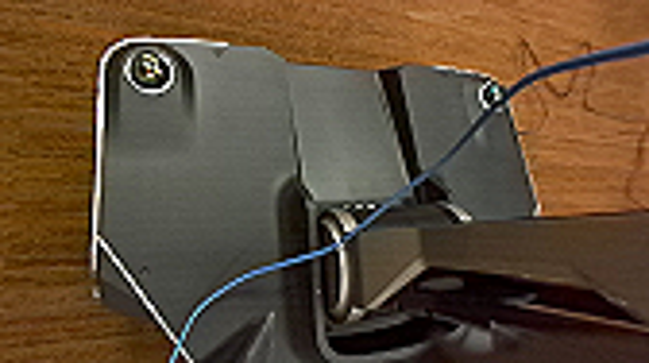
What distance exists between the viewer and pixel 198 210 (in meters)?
0.400

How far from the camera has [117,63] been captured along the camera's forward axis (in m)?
0.406

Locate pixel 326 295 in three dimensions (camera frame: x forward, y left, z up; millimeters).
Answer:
(372, -2, -121)

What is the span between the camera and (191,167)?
41.1cm

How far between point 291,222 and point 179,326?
0.527ft

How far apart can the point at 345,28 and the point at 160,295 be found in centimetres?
64.7

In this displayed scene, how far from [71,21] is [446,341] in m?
0.780

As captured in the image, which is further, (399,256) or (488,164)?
(488,164)

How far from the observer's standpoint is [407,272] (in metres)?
0.297

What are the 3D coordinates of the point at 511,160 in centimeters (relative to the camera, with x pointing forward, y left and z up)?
(62.0, -33.2, 3.8)

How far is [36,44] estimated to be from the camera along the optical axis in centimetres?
60.8

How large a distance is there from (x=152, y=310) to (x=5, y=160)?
36.8cm

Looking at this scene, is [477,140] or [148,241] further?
[477,140]

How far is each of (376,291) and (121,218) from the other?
0.275 m

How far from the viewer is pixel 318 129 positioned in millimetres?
518

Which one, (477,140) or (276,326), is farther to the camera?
(477,140)

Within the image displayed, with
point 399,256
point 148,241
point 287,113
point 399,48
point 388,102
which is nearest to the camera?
point 399,256

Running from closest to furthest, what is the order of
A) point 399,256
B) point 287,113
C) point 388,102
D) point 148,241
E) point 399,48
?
point 399,256 < point 148,241 < point 287,113 < point 388,102 < point 399,48

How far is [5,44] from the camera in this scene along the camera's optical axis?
1.836ft

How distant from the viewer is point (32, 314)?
54.1 cm

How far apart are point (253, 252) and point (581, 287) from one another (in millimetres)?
306

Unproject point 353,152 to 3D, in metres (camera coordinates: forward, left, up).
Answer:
(0.530, -0.044, 0.044)

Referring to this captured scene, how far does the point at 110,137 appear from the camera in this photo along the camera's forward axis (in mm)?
388
